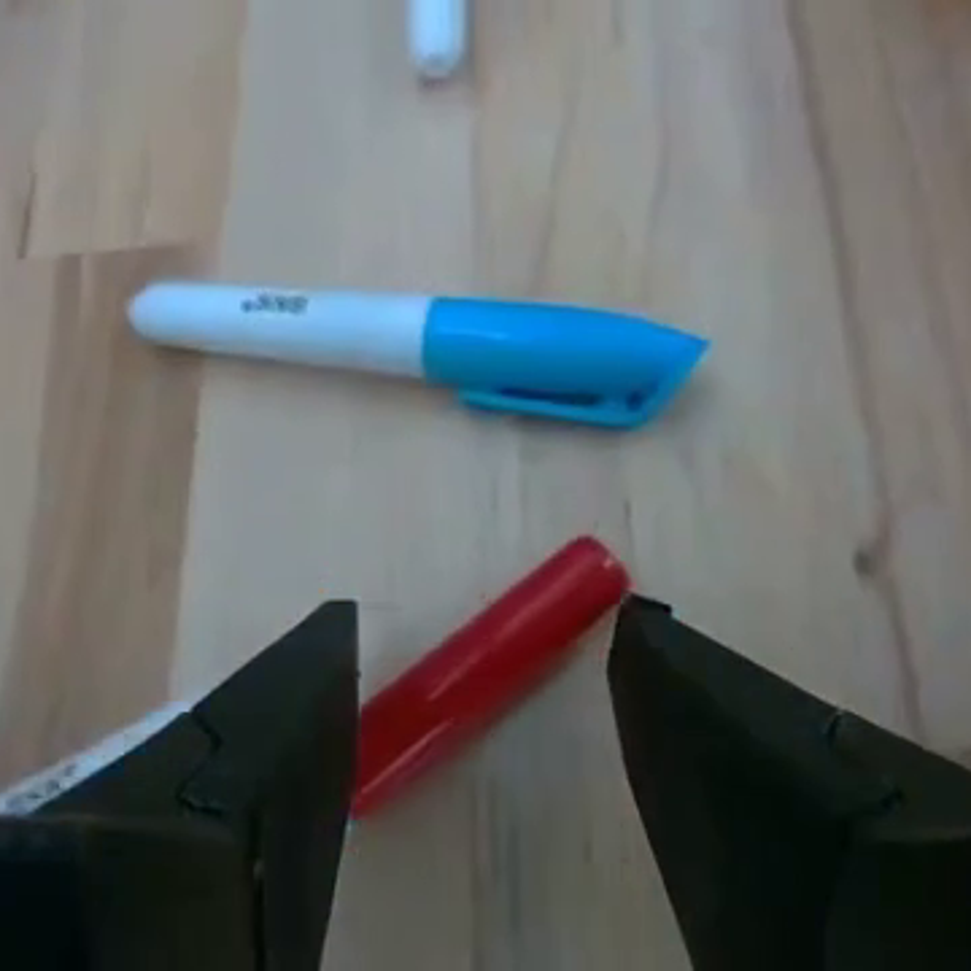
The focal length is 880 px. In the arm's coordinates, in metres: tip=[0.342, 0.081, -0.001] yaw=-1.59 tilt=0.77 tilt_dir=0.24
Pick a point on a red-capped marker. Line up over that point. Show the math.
Red-capped marker: pixel (486, 659)
Where the gripper would land: (497, 653)
Gap right in the picture ≈ -0.002 m
Gap up in the picture ≈ -0.001 m
Picture right, in the arm's axes = (cos(yaw), sin(yaw)) = (cos(-1.59), sin(-1.59)) = (-0.019, -1.000)
Picture up, in the arm's axes = (-sin(yaw), cos(yaw)) = (1.000, -0.019)
Move = gap right × picture right + gap up × picture up = -0.002 × (-0.019, -1.000) + (-0.001) × (1.000, -0.019) = (-0.001, 0.002) m
New position = tip + move = (0.342, 0.081) + (-0.001, 0.002) = (0.341, 0.083) m
Distance to move = √((-0.001)² + 0.002²) = 0.002 m
Lined up already (within 0.02 m)? 0.002 < 0.02, so yes
